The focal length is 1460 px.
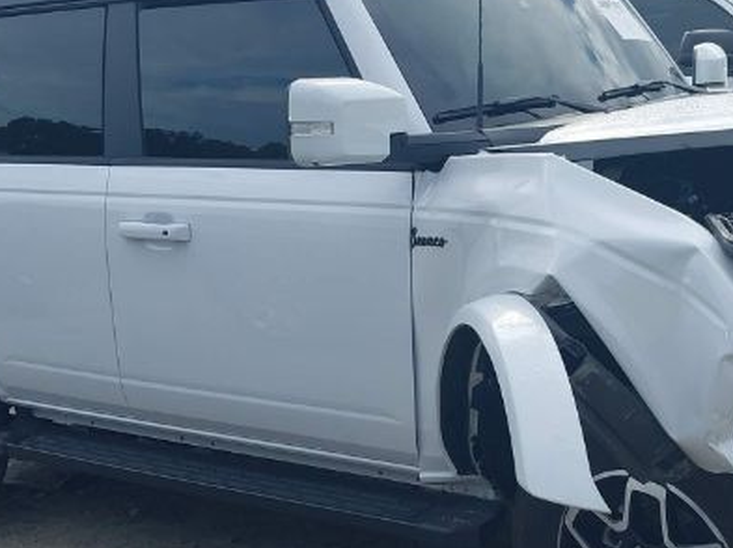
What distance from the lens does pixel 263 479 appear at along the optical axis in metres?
4.80

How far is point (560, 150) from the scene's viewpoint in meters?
3.94

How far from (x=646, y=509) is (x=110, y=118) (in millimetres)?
2503

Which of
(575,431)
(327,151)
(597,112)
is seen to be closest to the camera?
(575,431)

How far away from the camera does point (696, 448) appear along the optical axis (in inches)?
128

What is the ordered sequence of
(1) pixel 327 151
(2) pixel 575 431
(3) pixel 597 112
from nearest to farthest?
(2) pixel 575 431
(1) pixel 327 151
(3) pixel 597 112

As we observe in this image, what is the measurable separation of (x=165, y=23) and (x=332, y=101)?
4.46 ft

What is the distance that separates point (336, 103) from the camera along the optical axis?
3.92 meters

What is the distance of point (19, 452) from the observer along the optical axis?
5.54m

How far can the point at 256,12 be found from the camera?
483cm

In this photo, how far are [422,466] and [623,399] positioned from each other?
1.03 metres

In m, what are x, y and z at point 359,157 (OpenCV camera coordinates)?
(-0.02, -0.32, 3.96)

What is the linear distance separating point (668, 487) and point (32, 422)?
301cm

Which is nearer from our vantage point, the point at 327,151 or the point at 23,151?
the point at 327,151

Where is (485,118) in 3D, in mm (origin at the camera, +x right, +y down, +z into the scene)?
(370, -483, 4498)

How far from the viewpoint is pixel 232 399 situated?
4.83 m

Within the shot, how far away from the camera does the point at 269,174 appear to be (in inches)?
184

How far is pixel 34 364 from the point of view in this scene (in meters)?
5.50

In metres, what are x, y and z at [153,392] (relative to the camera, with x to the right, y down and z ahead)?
(-0.73, 0.41, 5.09)

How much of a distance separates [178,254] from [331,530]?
1.36 m

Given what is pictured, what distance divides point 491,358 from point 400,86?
3.65 ft

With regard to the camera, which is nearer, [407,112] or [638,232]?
[638,232]

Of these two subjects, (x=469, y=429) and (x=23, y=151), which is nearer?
(x=469, y=429)
